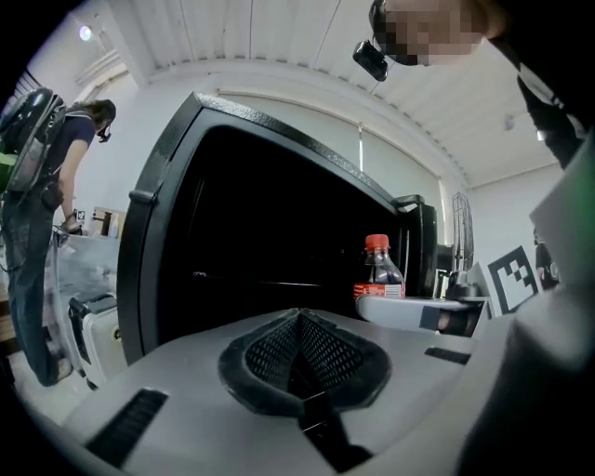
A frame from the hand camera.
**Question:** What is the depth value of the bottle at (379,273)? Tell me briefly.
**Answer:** 144 millimetres or so.

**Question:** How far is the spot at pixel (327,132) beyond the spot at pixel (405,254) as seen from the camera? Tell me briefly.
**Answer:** By about 1033 millimetres.

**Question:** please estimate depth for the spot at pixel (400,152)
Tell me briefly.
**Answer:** Around 1497 millimetres.

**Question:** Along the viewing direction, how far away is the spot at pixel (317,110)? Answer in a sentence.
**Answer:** It's about 1254 millimetres away.

